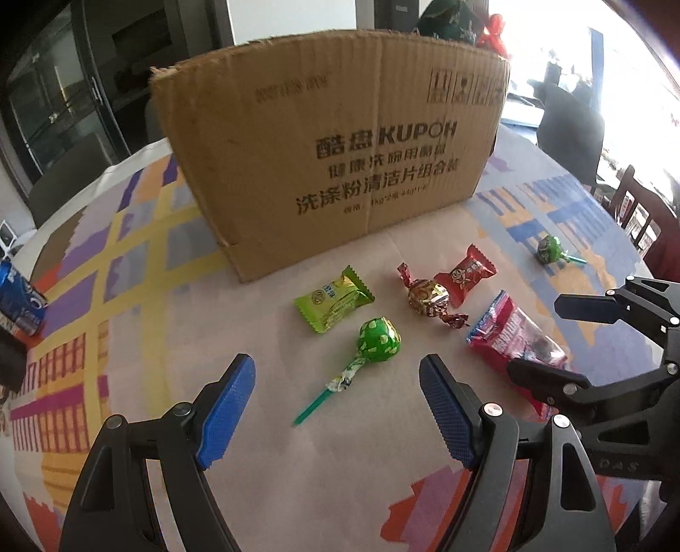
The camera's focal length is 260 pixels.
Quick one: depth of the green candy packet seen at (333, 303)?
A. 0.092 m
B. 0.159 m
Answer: B. 0.159 m
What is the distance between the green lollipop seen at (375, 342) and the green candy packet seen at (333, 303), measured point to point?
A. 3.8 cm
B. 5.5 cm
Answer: A. 3.8 cm
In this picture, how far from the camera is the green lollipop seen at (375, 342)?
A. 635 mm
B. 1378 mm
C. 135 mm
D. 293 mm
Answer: C. 135 mm
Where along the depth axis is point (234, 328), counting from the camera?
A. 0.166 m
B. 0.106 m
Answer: A. 0.166 m
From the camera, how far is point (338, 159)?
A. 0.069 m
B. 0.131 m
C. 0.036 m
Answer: B. 0.131 m
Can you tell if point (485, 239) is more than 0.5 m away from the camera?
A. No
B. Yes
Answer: A. No
